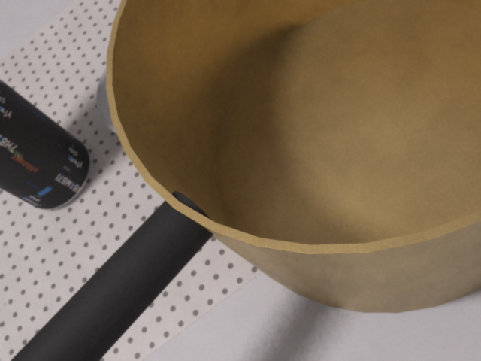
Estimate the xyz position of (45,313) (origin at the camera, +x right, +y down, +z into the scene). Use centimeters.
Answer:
(-11.8, 8.1, 33.0)

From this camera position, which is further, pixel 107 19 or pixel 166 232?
pixel 107 19

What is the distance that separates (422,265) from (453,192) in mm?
103

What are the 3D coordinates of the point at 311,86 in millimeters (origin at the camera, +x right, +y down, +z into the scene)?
(43, -56, 326)

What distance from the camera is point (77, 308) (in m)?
0.179

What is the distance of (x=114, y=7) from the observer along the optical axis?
0.420m

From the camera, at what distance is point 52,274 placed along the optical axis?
34.0cm

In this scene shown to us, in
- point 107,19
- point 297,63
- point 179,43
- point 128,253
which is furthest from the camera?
point 107,19

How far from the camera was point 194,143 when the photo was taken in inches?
11.85

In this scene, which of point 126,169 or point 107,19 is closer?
point 126,169

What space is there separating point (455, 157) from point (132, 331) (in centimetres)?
19.8

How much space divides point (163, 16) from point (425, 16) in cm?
15.5

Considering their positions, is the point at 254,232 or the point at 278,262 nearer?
the point at 278,262

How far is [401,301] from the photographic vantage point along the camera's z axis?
23.8cm

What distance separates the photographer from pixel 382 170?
0.950 feet

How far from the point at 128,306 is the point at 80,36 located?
29.6 centimetres

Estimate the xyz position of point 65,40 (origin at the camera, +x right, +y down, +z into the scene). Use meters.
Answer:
(-0.137, -0.109, 0.425)

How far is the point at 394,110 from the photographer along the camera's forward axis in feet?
0.989

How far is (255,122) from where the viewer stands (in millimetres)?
329

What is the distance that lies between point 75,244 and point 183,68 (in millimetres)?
135

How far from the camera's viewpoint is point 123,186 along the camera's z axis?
1.144 ft

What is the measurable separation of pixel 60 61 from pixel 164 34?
0.176 meters

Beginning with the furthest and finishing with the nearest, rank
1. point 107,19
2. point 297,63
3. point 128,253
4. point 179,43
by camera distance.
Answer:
1. point 107,19
2. point 297,63
3. point 179,43
4. point 128,253
